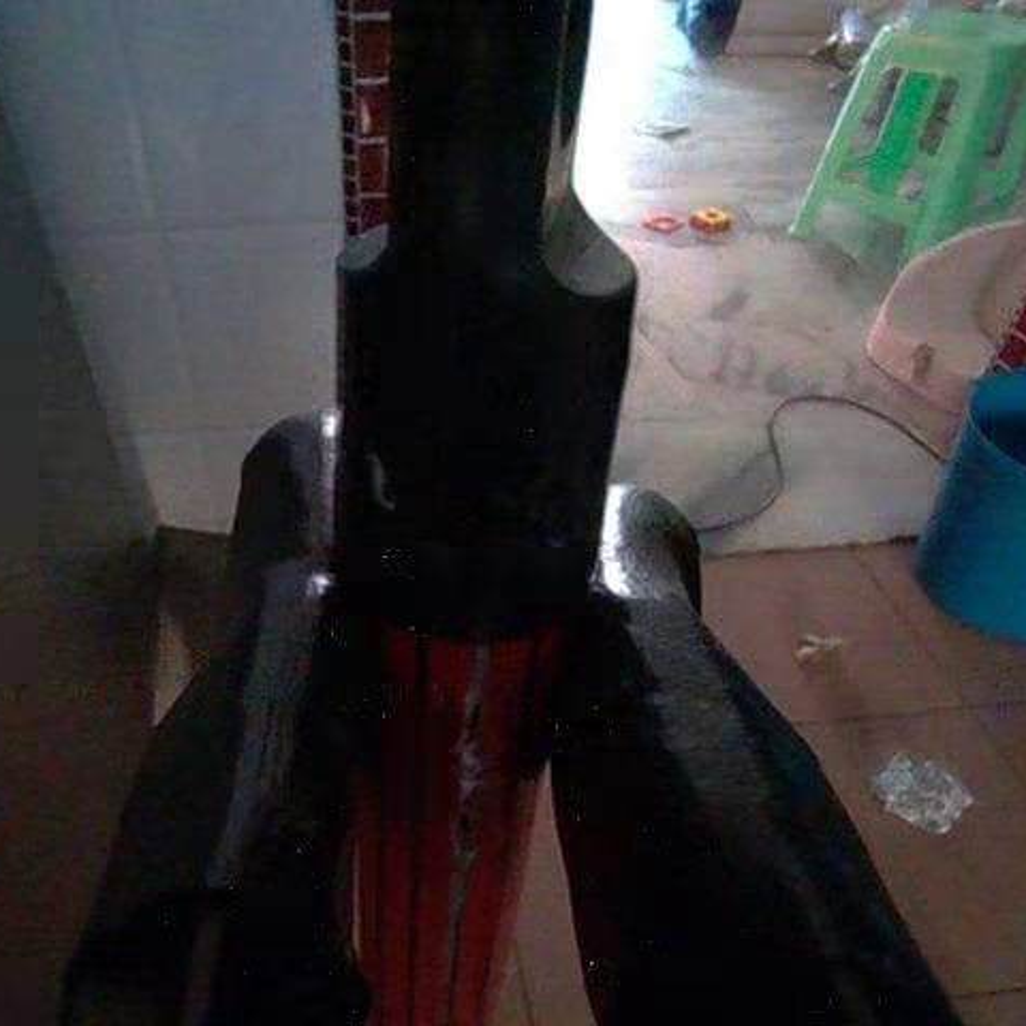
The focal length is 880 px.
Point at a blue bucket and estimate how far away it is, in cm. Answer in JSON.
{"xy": [990, 554], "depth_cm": 102.3}
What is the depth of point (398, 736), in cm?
7.8
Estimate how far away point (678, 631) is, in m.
0.072
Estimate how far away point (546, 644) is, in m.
0.079
